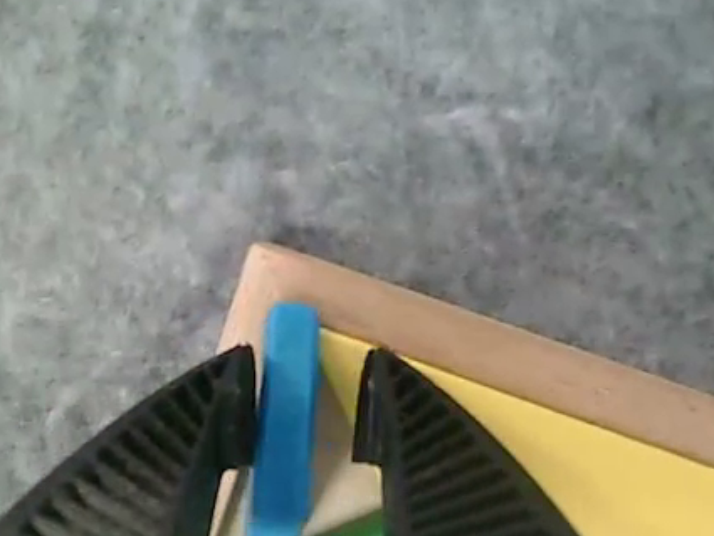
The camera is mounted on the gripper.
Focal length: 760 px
distance from camera to the square wooden tray @ (528, 360) (cm): 13.5
the spot at (148, 472) observed depth (cm): 9.4
the spot at (91, 414) observed depth (cm): 14.8
distance camera to the spot at (382, 37) (cm): 13.5
the spot at (91, 414) → the square wooden tray @ (528, 360) length (cm): 8.4
